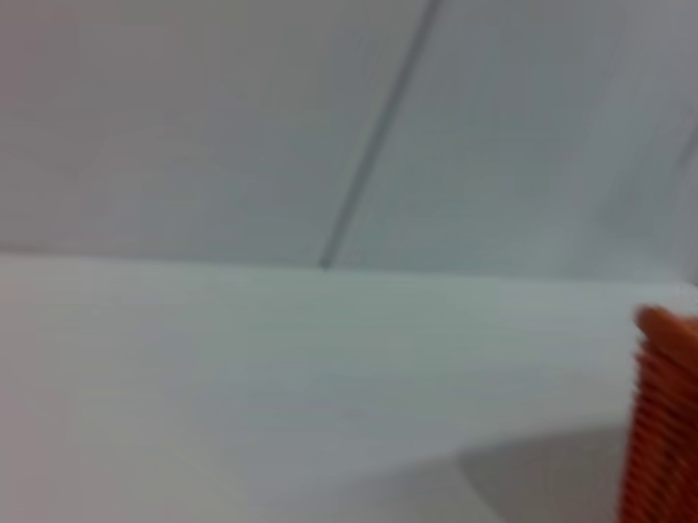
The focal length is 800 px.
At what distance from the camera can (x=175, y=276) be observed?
390 mm

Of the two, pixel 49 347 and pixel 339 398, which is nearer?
pixel 49 347

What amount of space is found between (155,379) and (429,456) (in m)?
0.12

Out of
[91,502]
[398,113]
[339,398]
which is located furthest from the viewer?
[398,113]

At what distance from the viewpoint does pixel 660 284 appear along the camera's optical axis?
84.4 cm

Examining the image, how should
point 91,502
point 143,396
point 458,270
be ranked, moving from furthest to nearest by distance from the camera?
1. point 458,270
2. point 143,396
3. point 91,502

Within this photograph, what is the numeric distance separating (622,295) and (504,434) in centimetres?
40.0

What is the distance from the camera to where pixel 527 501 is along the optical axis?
0.34m

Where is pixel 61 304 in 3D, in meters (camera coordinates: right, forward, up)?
(-0.117, 0.324, -0.017)

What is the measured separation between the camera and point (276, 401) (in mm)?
325

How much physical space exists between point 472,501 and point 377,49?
0.23 meters

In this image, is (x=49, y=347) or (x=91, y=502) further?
(x=49, y=347)

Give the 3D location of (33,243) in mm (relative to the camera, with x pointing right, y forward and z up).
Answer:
(-138, 347, 8)

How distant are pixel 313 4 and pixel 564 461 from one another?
0.24 meters

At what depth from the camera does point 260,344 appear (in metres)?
0.36

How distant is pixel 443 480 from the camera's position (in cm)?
32.3

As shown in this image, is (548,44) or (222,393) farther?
(548,44)

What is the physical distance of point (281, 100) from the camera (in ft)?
1.28

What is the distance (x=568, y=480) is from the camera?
36.9cm

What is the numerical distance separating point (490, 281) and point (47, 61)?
0.39 m

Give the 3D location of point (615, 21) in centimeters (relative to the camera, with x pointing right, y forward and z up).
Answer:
(17.4, 53.4, 15.7)

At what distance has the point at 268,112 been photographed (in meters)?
0.39

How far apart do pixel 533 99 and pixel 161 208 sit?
264mm
